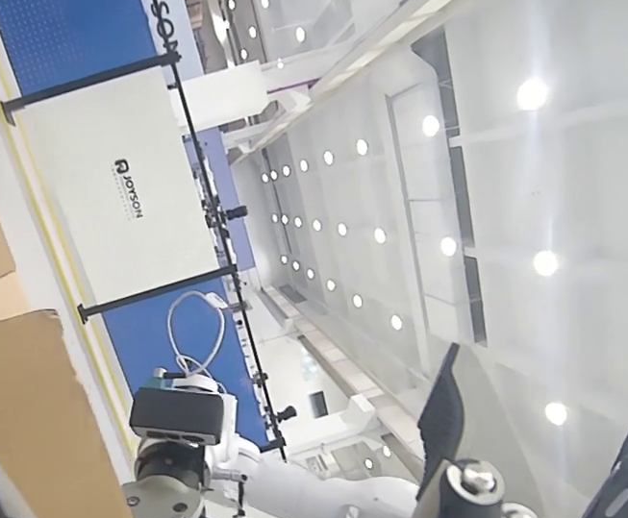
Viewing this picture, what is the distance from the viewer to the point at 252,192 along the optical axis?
7702 millimetres

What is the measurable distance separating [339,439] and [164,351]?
443.8 cm

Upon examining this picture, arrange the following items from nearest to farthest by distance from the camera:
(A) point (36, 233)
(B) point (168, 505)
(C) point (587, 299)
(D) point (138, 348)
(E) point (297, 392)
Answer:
(B) point (168, 505), (A) point (36, 233), (D) point (138, 348), (C) point (587, 299), (E) point (297, 392)

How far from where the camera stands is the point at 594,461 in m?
4.754

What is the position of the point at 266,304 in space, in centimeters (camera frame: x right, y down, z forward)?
(-74.4, 71.5, 739.5)

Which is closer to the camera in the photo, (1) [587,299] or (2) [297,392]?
(1) [587,299]

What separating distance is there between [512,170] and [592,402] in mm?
2344

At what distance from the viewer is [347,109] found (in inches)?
270.55

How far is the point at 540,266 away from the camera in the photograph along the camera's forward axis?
16.020ft

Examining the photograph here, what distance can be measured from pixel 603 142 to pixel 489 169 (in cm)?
113.3

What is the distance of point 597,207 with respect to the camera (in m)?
4.337

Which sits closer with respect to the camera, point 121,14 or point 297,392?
point 121,14

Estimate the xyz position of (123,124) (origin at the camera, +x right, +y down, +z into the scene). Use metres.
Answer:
(-1.187, -0.857, 2.872)

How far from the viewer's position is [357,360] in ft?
25.446

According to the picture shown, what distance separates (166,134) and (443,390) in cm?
308.8

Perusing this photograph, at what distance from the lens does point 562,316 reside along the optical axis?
15.816ft

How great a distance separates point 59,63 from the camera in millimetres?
2747

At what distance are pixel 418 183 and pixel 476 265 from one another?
4.030ft

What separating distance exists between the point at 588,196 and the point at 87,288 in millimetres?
4151

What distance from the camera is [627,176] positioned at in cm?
409.5

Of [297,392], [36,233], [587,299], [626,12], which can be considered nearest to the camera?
[36,233]

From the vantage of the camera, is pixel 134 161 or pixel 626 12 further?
pixel 626 12

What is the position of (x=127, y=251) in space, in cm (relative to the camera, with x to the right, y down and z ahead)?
(-124.8, -6.8, 299.8)
